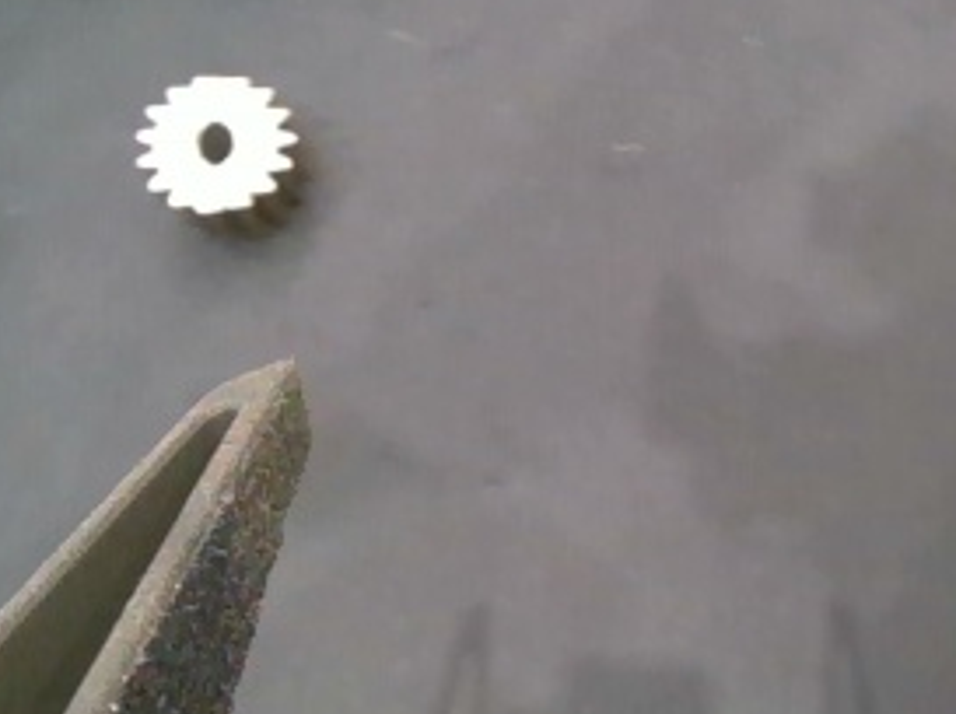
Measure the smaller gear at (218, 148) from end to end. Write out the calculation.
Actual span ≈ 4.3 cm
Edges: (218, 78), (218, 222)
Span in pixels = 222 - 78 = 144 px
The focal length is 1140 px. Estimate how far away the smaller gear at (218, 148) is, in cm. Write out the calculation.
Depth = focal length × actual span / span in pixels = 1140 × 4.3 / 144 = 34.0 cm
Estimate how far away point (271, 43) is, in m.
0.35
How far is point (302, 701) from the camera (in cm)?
32.5
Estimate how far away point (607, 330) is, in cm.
34.3
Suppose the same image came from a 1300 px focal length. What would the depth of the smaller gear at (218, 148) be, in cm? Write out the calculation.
Depth = focal length × actual span / span in pixels = 1300 × 4.3 / 144 = 38.8 cm
